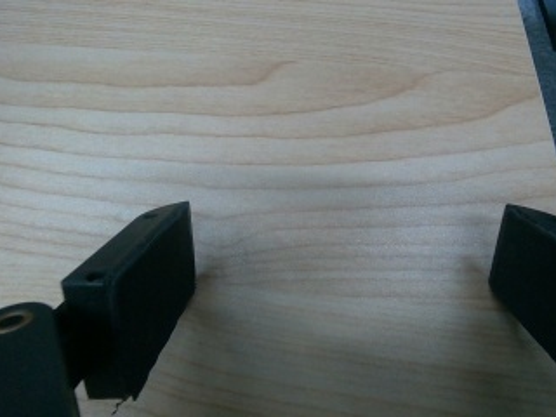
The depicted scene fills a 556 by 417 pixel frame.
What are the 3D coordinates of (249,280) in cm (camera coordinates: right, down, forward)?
(-0.8, 1.9, 10.2)

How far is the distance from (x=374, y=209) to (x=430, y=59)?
6.8 cm

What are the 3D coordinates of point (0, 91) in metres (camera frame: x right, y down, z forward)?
(-0.099, -0.042, 0.142)

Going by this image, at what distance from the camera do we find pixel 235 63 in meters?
0.142

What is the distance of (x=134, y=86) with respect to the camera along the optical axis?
13.9 cm

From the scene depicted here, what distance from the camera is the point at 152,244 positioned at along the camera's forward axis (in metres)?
0.072

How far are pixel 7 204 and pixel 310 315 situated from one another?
97mm

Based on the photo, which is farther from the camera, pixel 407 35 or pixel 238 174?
pixel 407 35

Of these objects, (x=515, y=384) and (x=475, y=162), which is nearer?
(x=515, y=384)

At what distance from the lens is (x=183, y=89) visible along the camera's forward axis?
0.137m

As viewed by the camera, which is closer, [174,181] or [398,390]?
[398,390]

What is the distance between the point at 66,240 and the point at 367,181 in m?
0.089

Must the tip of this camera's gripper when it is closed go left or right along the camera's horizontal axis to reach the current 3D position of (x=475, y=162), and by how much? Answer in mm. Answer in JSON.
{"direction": "right", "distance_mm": 45}

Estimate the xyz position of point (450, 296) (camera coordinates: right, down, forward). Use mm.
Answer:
(46, 23, 96)

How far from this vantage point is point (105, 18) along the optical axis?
159 mm

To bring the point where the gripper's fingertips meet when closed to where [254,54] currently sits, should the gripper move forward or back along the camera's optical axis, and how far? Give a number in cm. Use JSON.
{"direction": "forward", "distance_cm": 3.2}

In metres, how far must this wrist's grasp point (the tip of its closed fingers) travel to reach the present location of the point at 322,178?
0.017

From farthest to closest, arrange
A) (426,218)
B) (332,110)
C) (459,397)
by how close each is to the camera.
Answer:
(332,110) > (426,218) > (459,397)

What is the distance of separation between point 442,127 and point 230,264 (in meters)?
0.082

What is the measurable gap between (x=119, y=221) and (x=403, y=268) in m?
0.083

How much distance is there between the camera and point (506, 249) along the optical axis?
8.1 cm

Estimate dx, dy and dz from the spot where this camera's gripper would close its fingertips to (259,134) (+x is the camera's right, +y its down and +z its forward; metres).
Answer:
(-0.023, -0.031, 0.014)

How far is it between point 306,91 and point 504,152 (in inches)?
2.71

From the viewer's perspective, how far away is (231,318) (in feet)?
0.322

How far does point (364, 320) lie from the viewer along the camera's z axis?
0.313ft

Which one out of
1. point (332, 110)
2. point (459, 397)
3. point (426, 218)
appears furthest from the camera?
point (332, 110)

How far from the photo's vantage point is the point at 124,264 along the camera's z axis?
6.5 centimetres
